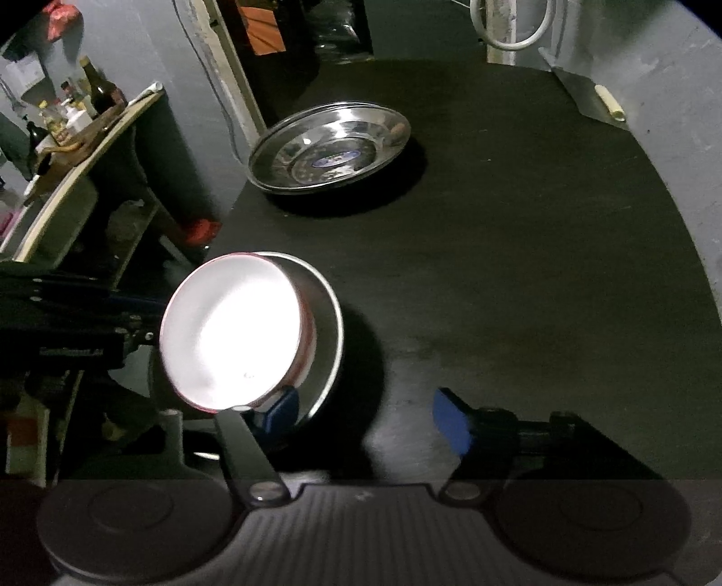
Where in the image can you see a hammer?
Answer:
I don't see any hammer in this image.
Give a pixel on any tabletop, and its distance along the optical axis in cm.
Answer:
x=519, y=248, 23.2 cm
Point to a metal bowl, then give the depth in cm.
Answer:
x=327, y=334, 15.9 cm
